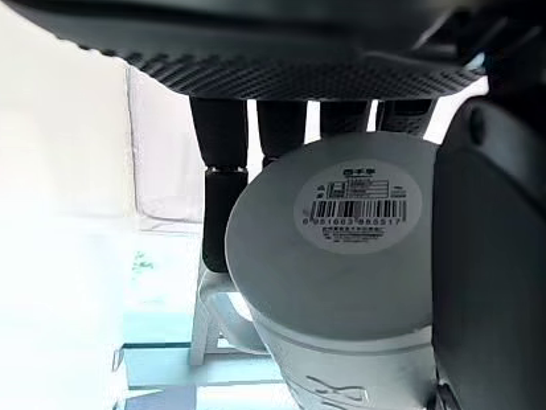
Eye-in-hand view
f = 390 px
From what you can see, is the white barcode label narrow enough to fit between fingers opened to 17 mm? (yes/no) No
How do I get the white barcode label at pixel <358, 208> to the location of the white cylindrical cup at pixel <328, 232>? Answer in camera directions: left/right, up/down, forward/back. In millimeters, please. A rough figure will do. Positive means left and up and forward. (+7, -5, -2)
